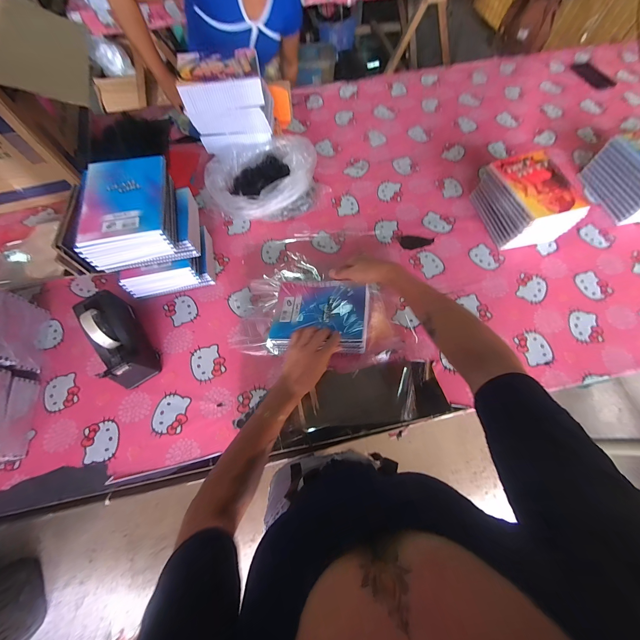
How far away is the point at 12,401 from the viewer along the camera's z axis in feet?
1.838

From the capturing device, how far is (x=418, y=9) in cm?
177.1

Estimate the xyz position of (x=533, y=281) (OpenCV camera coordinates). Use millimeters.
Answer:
(547, -98, 699)

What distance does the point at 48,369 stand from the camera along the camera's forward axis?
2.075 feet

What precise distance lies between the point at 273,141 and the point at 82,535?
1.808 meters

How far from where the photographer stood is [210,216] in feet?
2.587

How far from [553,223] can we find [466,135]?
49.0 centimetres

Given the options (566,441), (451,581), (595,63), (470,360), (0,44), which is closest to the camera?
(451,581)

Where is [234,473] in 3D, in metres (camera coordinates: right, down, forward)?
(-0.122, 0.220, 0.390)

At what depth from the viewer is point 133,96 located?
2007mm

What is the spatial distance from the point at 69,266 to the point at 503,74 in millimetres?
1627

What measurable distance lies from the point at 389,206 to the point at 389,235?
0.107 meters

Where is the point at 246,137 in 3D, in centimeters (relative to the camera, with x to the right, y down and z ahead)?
(-21.0, -52.5, 78.2)

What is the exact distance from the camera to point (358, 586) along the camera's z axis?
203 mm

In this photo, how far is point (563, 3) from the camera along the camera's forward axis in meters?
1.458

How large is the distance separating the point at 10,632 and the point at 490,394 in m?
1.851

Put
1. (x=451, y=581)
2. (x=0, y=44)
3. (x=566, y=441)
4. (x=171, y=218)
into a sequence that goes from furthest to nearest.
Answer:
(x=0, y=44) > (x=171, y=218) > (x=566, y=441) > (x=451, y=581)

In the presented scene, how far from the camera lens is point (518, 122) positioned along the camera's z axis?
37.89 inches

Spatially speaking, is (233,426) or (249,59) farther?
(249,59)

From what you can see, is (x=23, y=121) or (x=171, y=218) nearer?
(x=171, y=218)

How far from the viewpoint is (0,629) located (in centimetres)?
97.7

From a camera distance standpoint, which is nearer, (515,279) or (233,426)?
(233,426)

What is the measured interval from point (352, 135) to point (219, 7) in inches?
21.09
